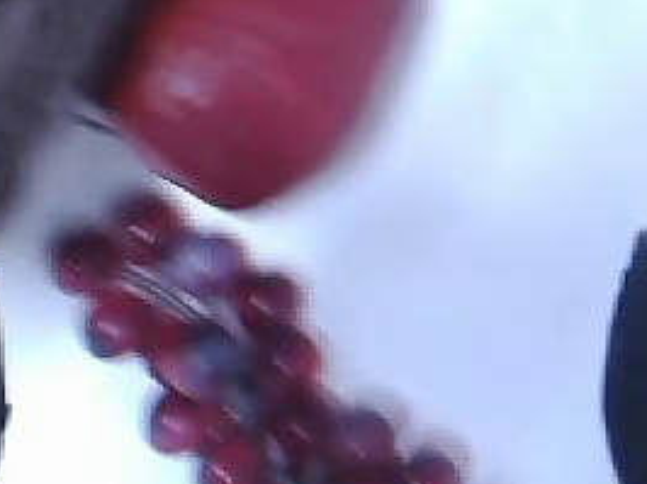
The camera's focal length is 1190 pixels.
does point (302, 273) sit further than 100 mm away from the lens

yes

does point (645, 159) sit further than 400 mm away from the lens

no

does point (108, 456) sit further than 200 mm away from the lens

yes

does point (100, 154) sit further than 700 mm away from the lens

no

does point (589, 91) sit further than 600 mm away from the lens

no

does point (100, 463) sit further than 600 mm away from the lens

no

